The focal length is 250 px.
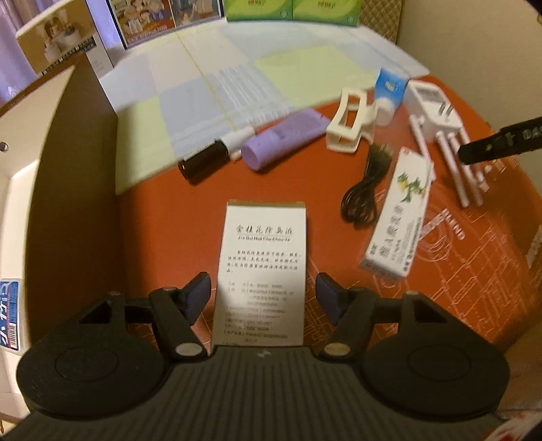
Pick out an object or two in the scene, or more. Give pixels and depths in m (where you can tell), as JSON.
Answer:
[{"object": "white printed box", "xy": [262, 267], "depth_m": 0.148}, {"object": "black USB cable", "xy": [364, 189]}, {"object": "parrot-printed box", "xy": [400, 210], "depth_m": 0.188}, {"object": "open brown cardboard box", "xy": [78, 163], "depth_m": 0.166}, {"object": "cream clip", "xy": [349, 122]}, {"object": "dark spray bottle", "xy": [206, 161], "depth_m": 0.233}]

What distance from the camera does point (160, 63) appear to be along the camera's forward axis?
0.346 meters

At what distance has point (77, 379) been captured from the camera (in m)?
0.038

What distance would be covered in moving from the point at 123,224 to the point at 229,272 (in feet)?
0.475

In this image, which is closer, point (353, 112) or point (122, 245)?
point (122, 245)

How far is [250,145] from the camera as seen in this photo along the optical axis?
0.725ft

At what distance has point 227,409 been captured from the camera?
4.0 cm

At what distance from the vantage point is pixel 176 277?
20.1 cm

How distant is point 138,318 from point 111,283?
11.5 cm

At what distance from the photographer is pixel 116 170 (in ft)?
0.828

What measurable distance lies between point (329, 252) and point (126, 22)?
0.548m

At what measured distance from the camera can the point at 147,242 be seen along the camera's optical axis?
0.707 ft

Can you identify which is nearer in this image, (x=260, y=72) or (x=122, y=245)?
(x=122, y=245)

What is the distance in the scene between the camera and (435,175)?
232mm

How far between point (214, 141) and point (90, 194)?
0.128 meters

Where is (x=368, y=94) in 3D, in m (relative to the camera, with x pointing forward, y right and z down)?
(0.290, 0.141, -0.162)

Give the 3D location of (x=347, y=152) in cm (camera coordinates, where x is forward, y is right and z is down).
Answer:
(24.6, 8.6, -6.5)

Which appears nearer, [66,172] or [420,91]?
[66,172]
